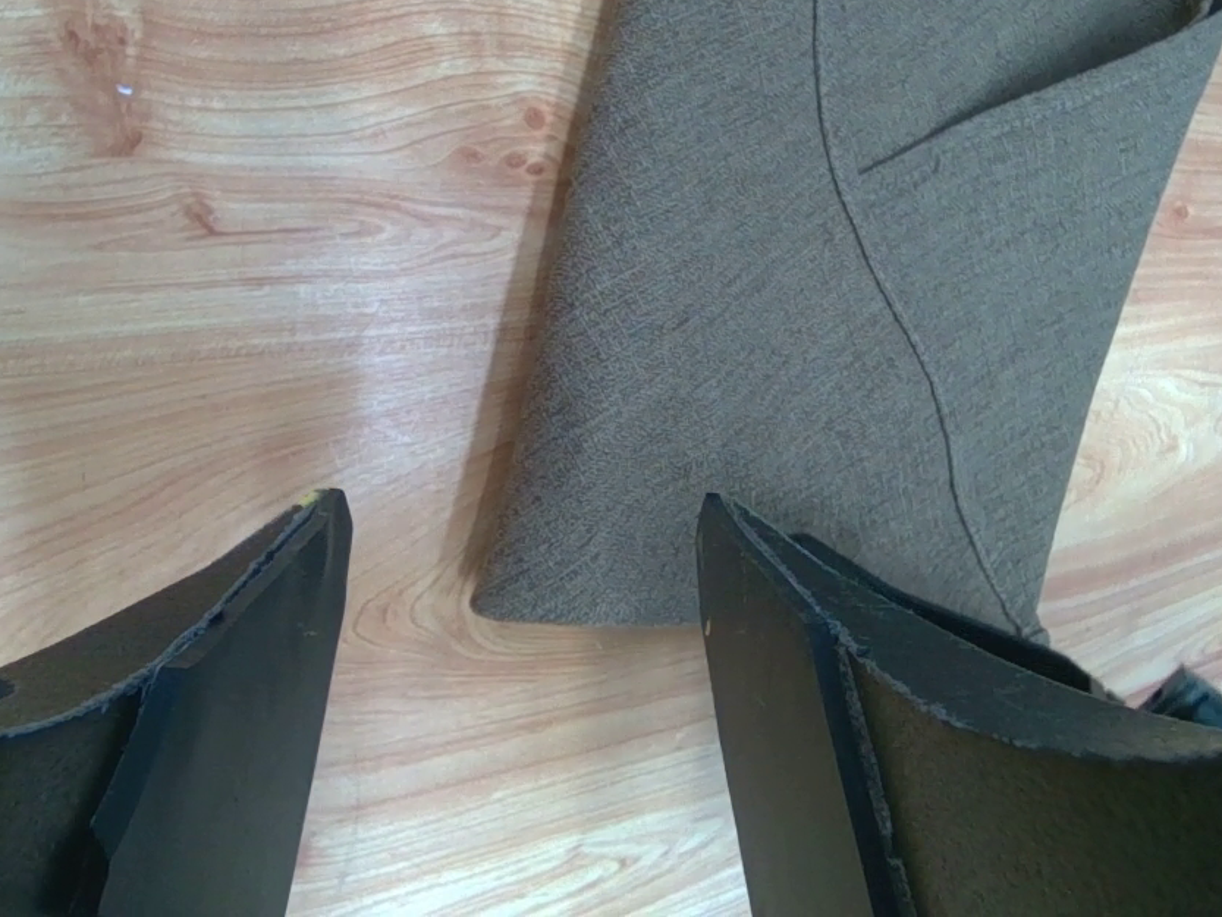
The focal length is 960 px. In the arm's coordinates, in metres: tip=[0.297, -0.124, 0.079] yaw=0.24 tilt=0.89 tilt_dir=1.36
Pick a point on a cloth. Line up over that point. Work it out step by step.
Cloth: at (920, 34)
Going straight down, the gripper lands at: (371, 452)
Gap right in the image: about 0.163 m
Gap up in the image: about 0.111 m
Image right, in the arm's axes = (cos(yaw), sin(yaw)) = (cos(0.24), sin(0.24)) = (0.971, 0.238)
Image up, in the arm's axes = (-sin(yaw), cos(yaw)) = (-0.238, 0.971)
Move = gap right * image right + gap up * image up = 0.163 * (0.971, 0.238) + 0.111 * (-0.238, 0.971) = (0.132, 0.147) m
New position = tip + move = (0.297, -0.124) + (0.132, 0.147) = (0.429, 0.023) m
Length of the move = sqrt(0.132^2 + 0.147^2) = 0.198 m
Lined up to begin with (within 0.02 m)? 0.198 >= 0.02, so no
